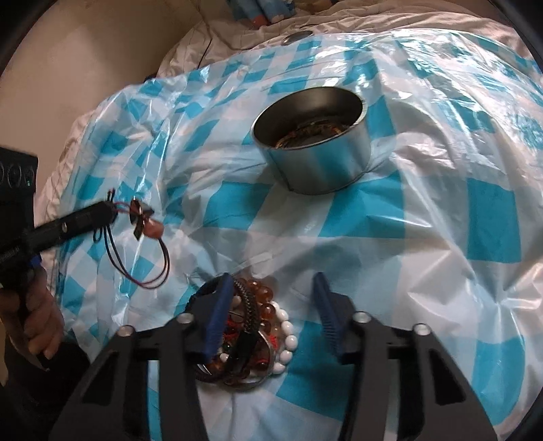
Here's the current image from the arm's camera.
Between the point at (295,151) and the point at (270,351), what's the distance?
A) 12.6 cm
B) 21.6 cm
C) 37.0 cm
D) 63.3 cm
A)
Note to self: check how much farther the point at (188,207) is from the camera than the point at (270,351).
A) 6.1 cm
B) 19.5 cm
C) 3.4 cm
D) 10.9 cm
D)
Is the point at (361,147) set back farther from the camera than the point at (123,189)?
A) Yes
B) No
B)
